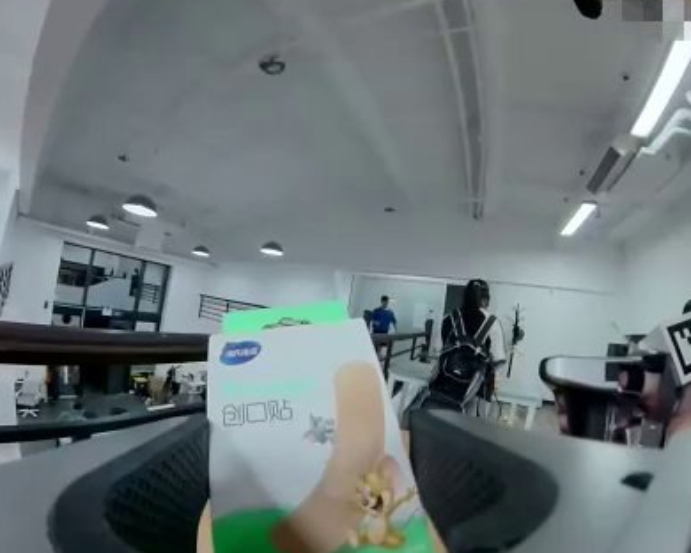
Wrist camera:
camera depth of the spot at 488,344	177 centimeters
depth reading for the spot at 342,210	608 centimeters
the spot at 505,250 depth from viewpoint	499 centimeters
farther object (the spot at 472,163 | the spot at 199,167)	the spot at 199,167
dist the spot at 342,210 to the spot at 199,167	319 centimeters
